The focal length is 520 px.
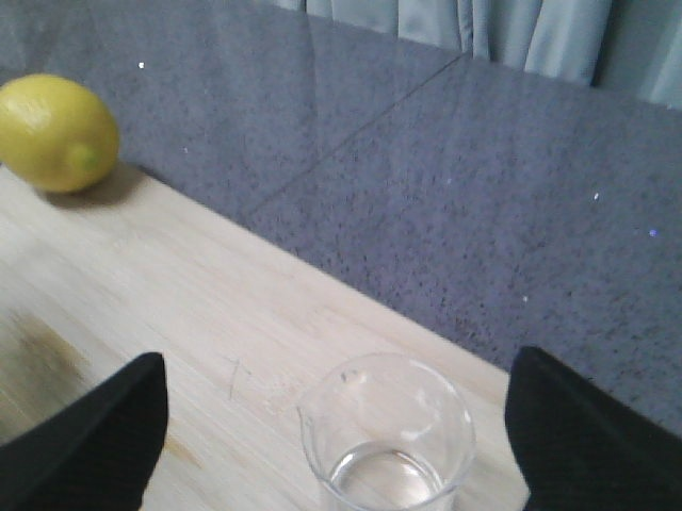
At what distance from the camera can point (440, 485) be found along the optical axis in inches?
7.65

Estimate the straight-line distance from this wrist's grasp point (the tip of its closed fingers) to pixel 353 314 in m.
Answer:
0.138

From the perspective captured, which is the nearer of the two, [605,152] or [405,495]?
[405,495]

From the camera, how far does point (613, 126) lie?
0.412 m

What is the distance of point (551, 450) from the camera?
0.097m

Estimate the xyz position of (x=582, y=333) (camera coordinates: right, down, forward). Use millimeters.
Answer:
(120, 45, 266)

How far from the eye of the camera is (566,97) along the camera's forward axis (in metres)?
0.447

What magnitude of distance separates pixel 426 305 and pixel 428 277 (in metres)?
0.021

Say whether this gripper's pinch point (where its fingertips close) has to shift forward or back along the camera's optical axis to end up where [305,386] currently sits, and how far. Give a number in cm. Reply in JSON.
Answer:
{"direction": "forward", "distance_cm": 11.1}

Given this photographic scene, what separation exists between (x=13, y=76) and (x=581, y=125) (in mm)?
525

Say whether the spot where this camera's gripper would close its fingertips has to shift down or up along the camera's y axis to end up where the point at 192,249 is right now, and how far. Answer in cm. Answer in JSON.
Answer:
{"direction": "up", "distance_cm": 2.9}

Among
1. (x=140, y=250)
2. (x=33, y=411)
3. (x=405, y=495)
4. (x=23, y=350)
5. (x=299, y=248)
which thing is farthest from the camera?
(x=299, y=248)

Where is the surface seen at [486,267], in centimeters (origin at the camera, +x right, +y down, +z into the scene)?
(8.2, 1.4, 30.2)

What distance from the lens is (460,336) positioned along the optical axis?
0.266m

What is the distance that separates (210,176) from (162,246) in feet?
0.318

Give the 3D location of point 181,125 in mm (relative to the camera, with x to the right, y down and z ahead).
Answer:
(-135, -99, 434)

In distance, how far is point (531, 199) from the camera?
0.348m

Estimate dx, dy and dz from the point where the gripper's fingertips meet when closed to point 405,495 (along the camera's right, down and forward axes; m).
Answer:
(0.021, 0.060, 0.075)

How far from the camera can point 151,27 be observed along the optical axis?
1.968 feet

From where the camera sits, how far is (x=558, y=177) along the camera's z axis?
0.365 metres

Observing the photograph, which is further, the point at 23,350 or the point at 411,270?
the point at 411,270

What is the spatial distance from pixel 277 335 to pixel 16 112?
0.194m

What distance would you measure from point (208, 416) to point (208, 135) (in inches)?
10.33

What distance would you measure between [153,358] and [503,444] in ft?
0.495

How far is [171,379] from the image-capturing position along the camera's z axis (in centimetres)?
23.2

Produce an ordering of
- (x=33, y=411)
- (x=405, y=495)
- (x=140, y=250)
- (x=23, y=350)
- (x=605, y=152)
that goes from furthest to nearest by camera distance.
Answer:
(x=605, y=152)
(x=140, y=250)
(x=23, y=350)
(x=33, y=411)
(x=405, y=495)

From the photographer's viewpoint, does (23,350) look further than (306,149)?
No
